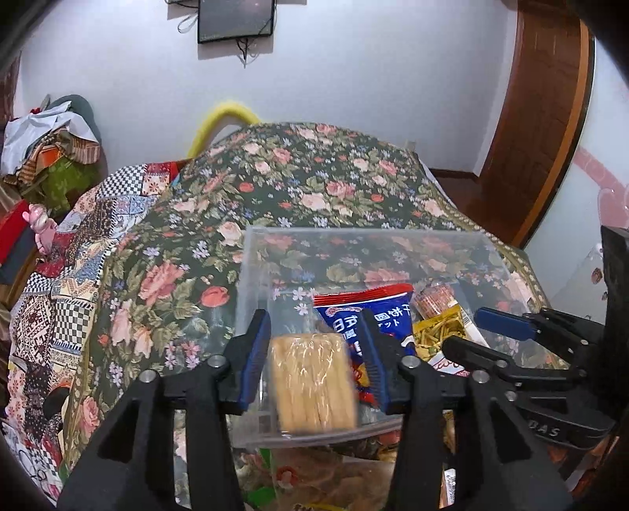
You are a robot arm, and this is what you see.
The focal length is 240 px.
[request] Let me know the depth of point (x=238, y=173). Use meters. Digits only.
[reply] 0.440
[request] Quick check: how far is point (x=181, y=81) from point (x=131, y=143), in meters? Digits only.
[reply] 0.498
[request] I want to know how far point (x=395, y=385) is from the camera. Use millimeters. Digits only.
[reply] 67
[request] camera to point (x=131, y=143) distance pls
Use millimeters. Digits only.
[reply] 1054
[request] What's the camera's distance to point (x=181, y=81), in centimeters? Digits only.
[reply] 92.7
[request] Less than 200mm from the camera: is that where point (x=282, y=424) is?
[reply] yep
